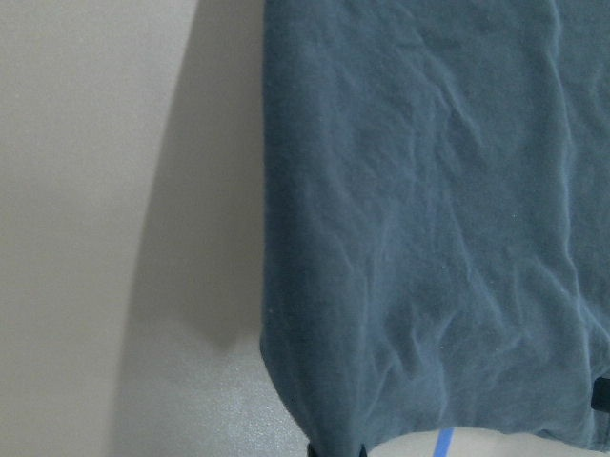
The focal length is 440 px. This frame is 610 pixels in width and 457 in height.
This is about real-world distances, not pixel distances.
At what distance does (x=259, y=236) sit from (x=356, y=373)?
0.067 metres

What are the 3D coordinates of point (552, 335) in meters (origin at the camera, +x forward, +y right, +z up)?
(0.258, 0.144, -0.061)

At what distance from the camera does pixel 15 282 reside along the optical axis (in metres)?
0.148

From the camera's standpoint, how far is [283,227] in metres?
0.163

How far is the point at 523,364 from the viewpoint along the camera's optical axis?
0.253 m

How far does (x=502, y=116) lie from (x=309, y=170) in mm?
126

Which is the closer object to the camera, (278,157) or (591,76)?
(278,157)

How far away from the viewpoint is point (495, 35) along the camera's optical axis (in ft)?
0.742

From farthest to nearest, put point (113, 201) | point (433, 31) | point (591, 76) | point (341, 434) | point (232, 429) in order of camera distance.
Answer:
point (591, 76) → point (433, 31) → point (232, 429) → point (113, 201) → point (341, 434)

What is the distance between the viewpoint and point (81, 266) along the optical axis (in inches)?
6.16

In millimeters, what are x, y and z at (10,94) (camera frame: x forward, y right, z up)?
(142, -95, 44)

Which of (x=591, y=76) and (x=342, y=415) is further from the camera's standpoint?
(x=591, y=76)

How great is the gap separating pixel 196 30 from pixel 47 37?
0.050 metres

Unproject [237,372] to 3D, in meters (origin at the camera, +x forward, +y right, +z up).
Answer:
(0.185, -0.028, -0.059)

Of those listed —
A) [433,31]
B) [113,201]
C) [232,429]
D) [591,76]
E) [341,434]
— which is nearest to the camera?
[341,434]

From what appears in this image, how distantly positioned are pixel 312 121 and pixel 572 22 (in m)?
0.184

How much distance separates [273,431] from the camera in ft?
0.645

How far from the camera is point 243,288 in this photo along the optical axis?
18.2 cm

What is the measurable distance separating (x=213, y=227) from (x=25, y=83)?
78 millimetres

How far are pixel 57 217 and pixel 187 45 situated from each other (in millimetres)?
77

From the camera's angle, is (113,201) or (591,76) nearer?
(113,201)

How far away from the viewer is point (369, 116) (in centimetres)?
19.5

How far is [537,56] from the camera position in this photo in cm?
24.0
